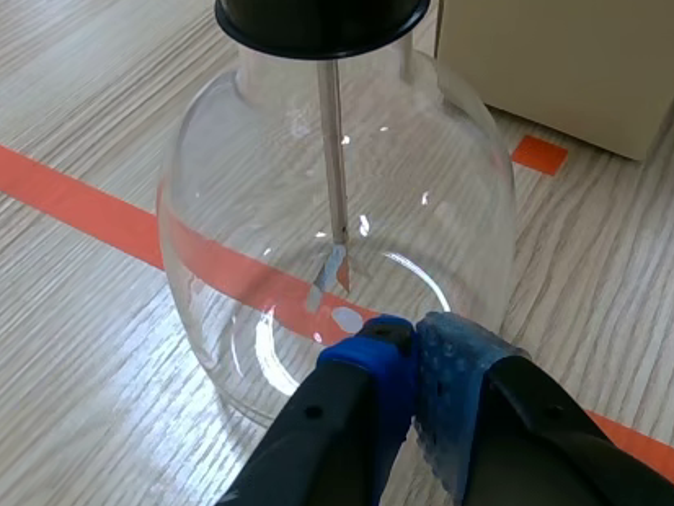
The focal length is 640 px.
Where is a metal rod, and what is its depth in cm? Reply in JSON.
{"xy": [328, 67], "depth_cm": 11.4}
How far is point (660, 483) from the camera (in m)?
0.08
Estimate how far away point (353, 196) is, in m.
0.13
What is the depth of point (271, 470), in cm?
7.8
